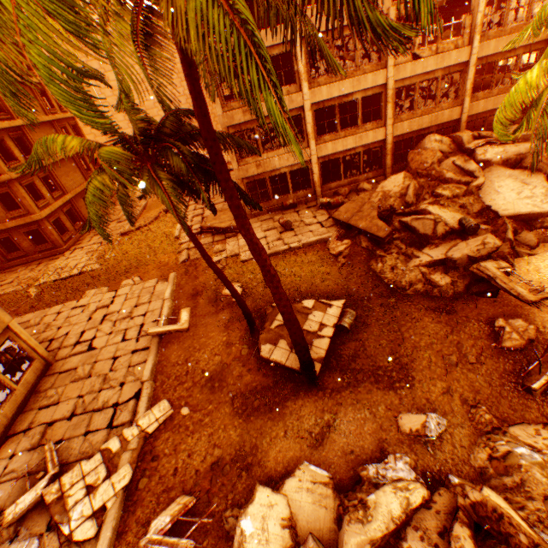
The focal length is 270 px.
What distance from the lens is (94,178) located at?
5812 mm

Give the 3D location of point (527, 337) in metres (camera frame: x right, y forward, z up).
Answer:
(7.29, 7.87, -1.83)

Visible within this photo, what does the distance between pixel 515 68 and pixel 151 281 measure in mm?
25743

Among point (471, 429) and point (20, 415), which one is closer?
point (471, 429)

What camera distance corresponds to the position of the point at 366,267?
499 inches

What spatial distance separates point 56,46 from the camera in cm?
300

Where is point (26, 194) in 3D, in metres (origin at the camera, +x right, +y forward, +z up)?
(-18.95, 21.02, 6.07)

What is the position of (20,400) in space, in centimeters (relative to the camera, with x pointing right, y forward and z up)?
(-993, 1075, -496)

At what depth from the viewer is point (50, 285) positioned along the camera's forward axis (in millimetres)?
19016

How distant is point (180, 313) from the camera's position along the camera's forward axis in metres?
13.3

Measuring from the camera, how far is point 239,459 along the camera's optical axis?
738cm

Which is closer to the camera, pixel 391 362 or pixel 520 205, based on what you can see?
pixel 391 362

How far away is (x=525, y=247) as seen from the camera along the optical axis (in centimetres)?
1180

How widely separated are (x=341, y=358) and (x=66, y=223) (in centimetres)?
2686

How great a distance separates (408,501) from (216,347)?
781 cm

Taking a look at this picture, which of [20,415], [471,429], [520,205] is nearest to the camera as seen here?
[471,429]

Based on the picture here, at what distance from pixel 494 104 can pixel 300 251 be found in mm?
16209

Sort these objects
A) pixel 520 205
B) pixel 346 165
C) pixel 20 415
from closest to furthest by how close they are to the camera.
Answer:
pixel 20 415 < pixel 520 205 < pixel 346 165

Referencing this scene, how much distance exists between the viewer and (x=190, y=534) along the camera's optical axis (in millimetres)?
6527

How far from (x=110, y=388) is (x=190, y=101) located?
185 ft

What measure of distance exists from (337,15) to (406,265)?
32.1 feet

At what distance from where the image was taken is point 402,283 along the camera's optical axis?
1174 centimetres

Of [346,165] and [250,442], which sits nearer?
[250,442]
